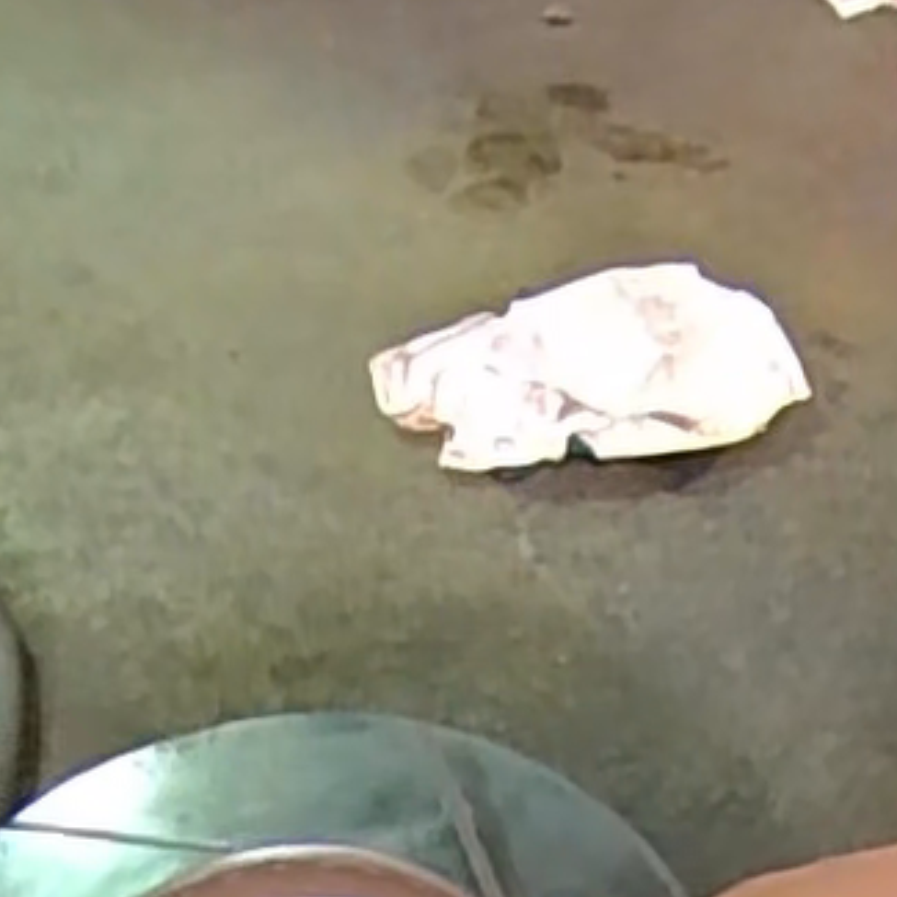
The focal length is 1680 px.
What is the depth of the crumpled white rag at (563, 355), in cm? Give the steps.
Edges: (372, 393), (794, 346)
Physical size: about 16.7 cm
Size in the image = sqrt((794 - 372)^2 + (393 - 346)^2) = 425 px
Distance = focal length * physical size / size in the image = 1680 * 16.7 / 425 = 66.0 cm
